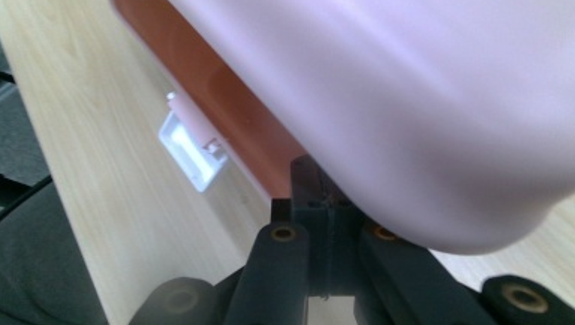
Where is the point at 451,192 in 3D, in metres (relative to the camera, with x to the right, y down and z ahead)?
(0.038, 0.007, 0.075)

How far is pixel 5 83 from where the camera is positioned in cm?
114.6

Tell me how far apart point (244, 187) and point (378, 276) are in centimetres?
21.9

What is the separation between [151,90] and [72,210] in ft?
0.441

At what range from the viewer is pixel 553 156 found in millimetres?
69

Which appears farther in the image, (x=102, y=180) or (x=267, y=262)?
(x=102, y=180)

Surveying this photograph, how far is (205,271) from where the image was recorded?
0.882 ft

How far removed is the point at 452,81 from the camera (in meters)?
0.074

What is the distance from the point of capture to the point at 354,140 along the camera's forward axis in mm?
80

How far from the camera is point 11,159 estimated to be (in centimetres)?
108.6

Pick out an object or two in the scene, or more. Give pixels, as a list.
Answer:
- latch [190,150]

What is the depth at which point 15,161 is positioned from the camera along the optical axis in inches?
42.59

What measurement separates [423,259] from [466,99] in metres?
0.037

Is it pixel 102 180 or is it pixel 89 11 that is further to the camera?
pixel 89 11

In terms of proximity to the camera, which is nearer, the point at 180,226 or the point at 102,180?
the point at 180,226

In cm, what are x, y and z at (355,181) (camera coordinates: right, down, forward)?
(1.7, 0.5, 8.1)

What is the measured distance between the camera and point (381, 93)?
7.7cm

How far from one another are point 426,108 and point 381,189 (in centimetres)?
2.1
